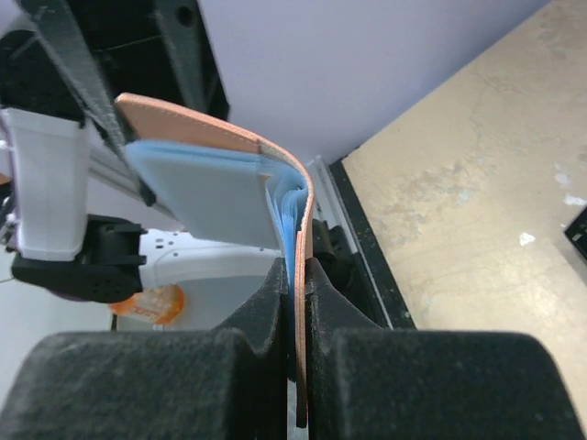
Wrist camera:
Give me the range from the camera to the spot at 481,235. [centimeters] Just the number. 49.5
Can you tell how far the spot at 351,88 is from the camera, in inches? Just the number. 26.3
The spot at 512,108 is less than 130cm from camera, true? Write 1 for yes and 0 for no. 1
